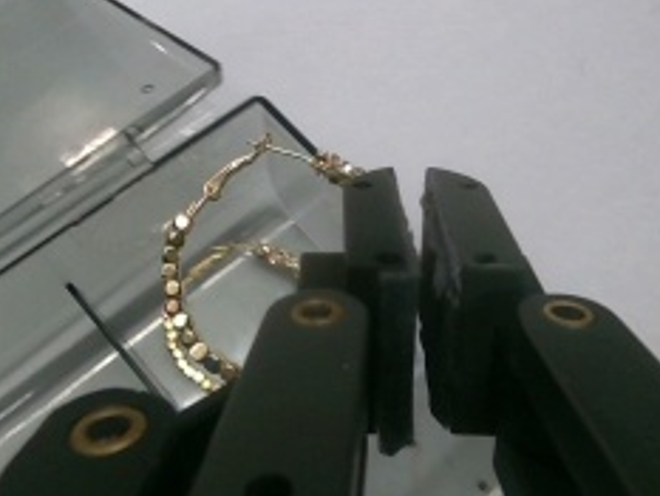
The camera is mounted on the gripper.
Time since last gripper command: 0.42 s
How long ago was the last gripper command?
The last gripper command was 0.42 s ago.

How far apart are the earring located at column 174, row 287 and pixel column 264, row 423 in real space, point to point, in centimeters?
11.3 centimetres

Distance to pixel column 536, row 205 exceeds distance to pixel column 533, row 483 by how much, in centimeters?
11.7 centimetres

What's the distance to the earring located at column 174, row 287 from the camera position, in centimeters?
16.8 centimetres

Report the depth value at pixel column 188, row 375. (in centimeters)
16.1 centimetres

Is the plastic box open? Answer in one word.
Yes

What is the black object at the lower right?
It is part of a robot gripper.

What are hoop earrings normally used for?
Wearing on the ears as jewelry

